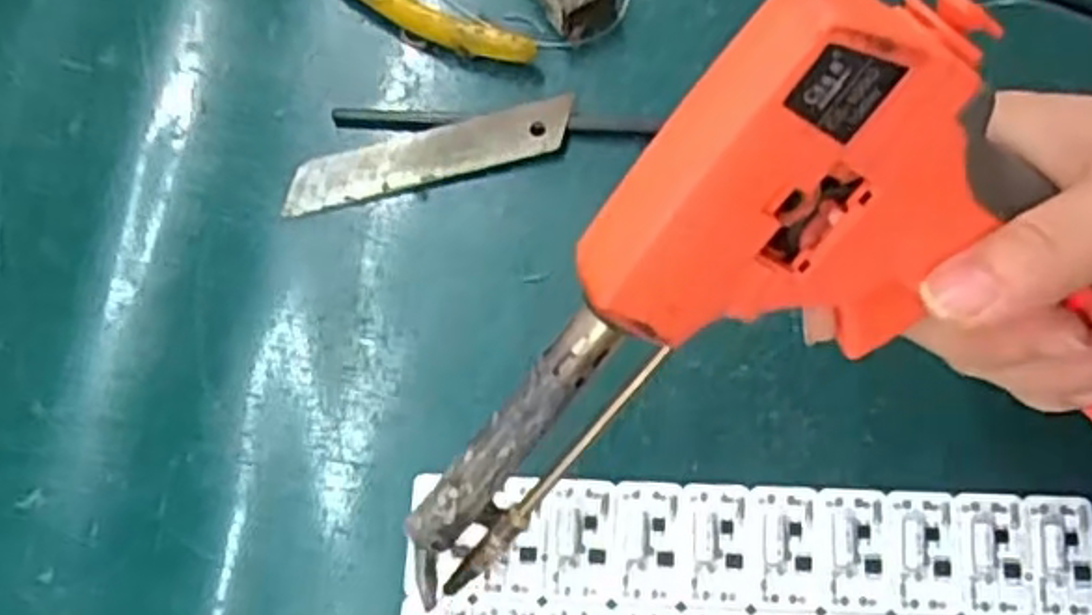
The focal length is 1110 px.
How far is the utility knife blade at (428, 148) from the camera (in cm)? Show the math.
Opposite edges: (287, 193), (570, 120)
Actual size ≈ 9.5 cm
Size in pixels = √((570 − 287)² + (193 − 120)²) = 292 px
Distance = focal length × actual size / size in pixels = 1110 × 9.5 / 292 = 36.1 cm
